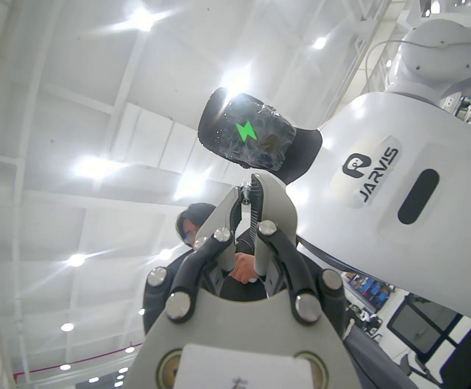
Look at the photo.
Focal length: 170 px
A rangefinder aimed at the black screen at pixel (220,121) accidentally measured the white label at pixel (238,362) instead. Is the resulting reading for the black screen at pixel (220,121) too high or too low?
=> too low
If the items were listed from top to bottom as they appear in the image, would the green lightning-bolt sign at pixel (246,131) come after the white label at pixel (238,362)?
=> no
